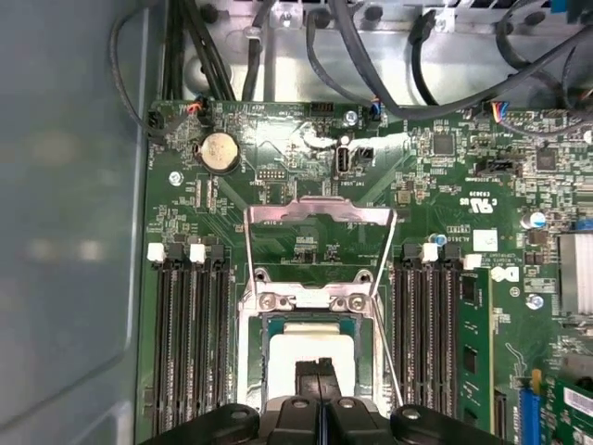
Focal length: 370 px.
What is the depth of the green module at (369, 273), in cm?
19.8
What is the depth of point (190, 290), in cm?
19.1
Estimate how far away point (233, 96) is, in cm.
21.5
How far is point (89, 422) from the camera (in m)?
0.150
